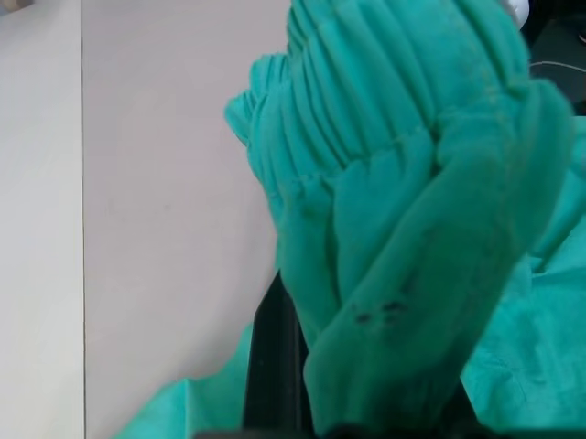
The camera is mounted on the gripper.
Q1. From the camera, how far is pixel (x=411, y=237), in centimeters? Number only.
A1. 6.2

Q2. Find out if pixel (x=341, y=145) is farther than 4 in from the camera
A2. no

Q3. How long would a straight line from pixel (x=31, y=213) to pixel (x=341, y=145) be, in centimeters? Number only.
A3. 33.7

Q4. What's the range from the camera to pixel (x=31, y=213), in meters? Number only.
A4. 0.309

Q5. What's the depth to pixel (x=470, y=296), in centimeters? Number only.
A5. 6.2

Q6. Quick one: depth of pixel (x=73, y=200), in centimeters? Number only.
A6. 30.6

